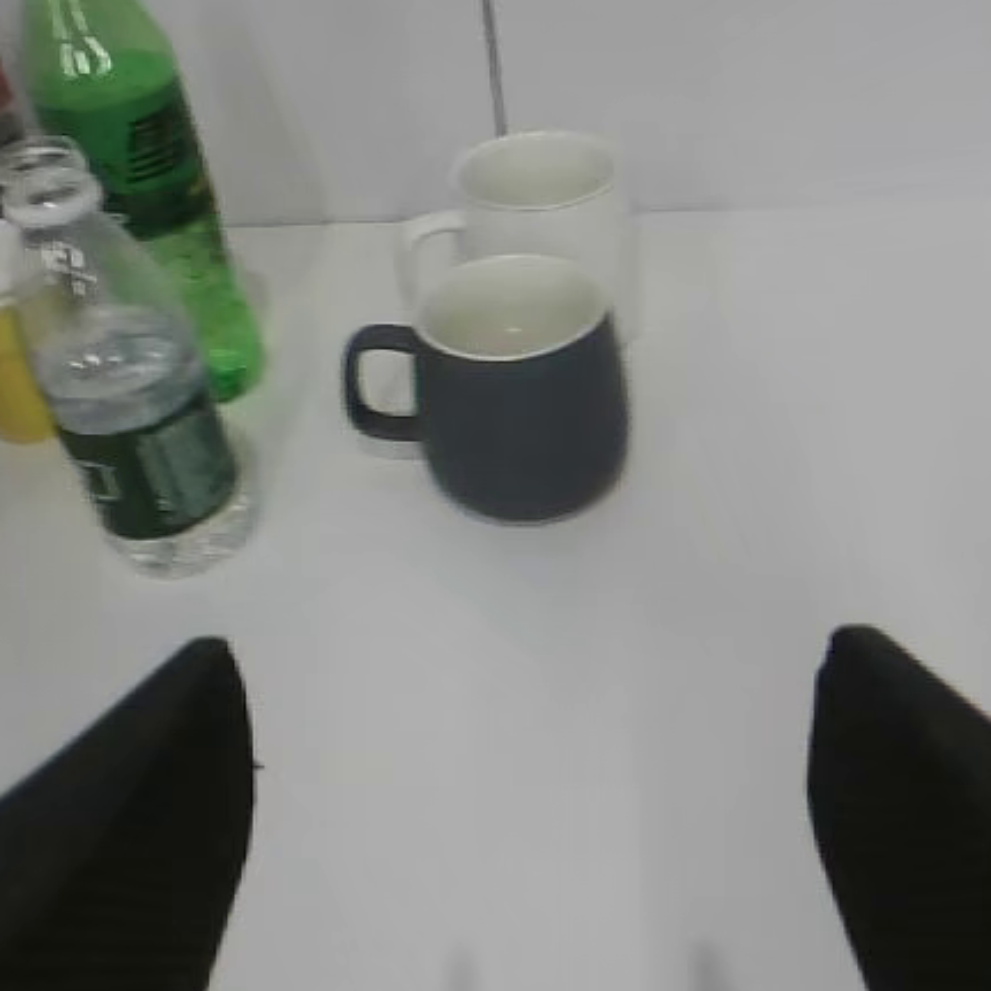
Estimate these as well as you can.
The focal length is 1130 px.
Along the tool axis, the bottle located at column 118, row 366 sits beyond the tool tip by 27.7 cm.
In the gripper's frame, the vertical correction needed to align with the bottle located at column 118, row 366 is 5.1 cm down.
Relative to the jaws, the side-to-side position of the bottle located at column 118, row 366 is 13.8 cm left.
